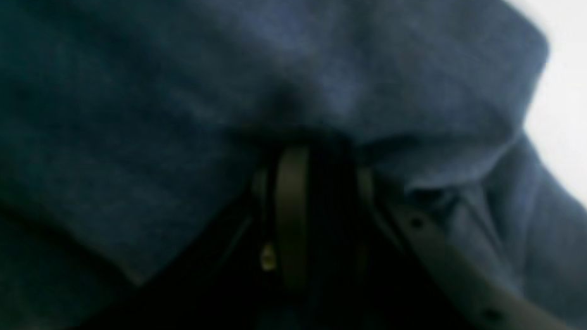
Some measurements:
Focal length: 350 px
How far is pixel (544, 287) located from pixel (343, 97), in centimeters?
9.2 centimeters

